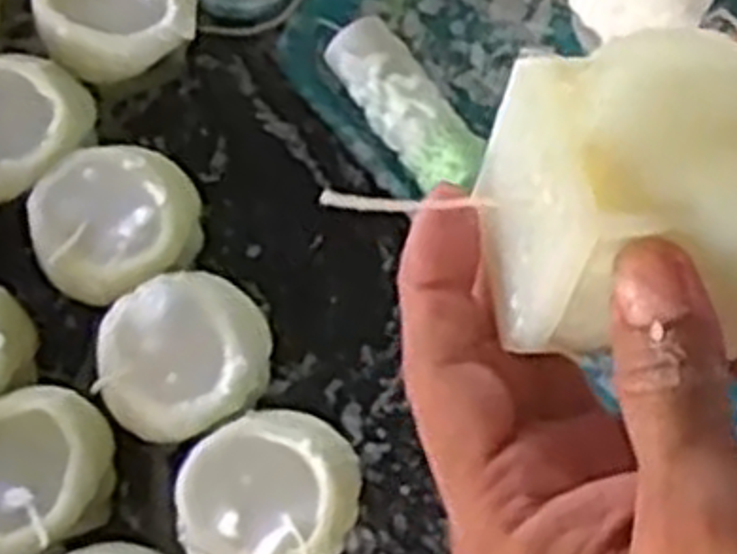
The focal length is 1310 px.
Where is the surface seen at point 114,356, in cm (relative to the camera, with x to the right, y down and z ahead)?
(-11.1, 3.4, 59.5)

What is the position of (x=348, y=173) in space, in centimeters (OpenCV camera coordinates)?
(-1.0, -5.4, 67.9)

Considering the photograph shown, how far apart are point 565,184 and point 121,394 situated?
363mm

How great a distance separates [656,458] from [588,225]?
0.05m

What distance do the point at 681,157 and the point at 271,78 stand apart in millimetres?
457

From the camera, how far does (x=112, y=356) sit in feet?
1.95

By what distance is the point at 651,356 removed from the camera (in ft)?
0.88

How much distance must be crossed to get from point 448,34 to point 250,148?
0.403 feet

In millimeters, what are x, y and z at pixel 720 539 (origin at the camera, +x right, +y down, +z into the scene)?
(67, 50, 248)

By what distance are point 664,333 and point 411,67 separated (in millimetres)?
407

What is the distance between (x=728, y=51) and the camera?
0.913 ft

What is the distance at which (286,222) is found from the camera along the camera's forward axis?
2.225 ft

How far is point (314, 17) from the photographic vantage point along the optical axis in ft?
2.28

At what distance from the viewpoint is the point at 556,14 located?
2.278ft

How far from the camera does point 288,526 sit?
0.57 meters

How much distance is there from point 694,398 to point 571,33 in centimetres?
45.7

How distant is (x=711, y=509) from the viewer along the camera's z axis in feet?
0.82

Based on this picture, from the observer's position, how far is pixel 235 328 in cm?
60.2
